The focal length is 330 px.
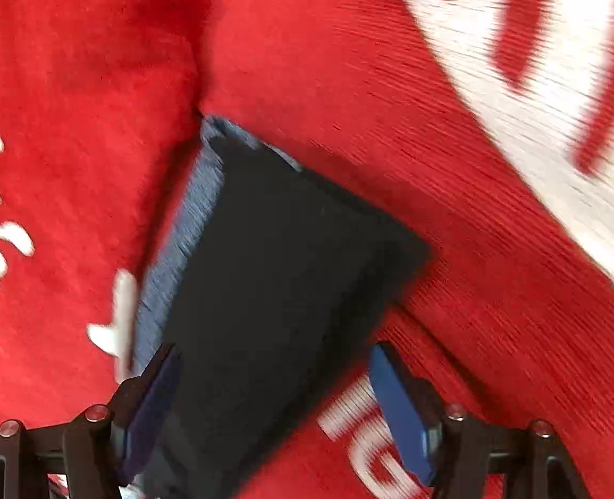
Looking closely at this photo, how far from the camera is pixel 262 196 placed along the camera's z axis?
14.7 centimetres

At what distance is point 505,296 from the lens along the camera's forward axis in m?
0.08

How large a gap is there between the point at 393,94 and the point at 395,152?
21mm

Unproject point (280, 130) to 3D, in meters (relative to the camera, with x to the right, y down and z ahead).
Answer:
(-0.011, -0.056, 0.145)

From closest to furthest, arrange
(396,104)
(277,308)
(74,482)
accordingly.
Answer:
1. (74,482)
2. (396,104)
3. (277,308)

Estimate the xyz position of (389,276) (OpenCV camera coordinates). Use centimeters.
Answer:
(2.8, 0.9, 10.8)

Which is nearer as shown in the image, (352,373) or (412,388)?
(412,388)

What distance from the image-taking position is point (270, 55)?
14.4cm

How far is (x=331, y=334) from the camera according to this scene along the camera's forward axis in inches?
4.84

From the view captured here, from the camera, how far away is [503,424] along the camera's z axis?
0.08 metres

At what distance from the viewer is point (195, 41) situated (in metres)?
0.19

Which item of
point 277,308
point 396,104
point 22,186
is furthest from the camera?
point 22,186

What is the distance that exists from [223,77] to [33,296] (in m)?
0.28

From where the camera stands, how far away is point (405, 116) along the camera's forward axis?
10.0 centimetres

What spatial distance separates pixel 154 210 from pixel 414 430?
0.23 m

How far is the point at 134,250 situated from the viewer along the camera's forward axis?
0.792 ft

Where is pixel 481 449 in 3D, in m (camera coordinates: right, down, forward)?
(0.043, 0.046, 0.058)

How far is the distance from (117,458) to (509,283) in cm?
11.6

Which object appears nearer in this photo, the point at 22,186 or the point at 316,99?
the point at 316,99

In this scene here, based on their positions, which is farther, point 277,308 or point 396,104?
point 277,308

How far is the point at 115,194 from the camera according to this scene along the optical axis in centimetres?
21.5

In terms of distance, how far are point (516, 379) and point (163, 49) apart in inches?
10.47

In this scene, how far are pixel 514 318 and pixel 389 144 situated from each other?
7.0 cm
